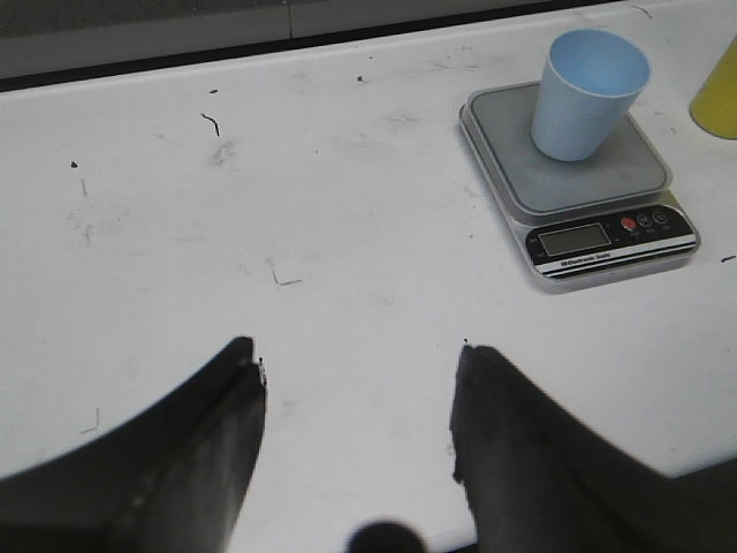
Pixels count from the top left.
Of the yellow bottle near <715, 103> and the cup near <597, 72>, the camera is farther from the yellow bottle.
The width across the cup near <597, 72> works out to 6.9 cm.
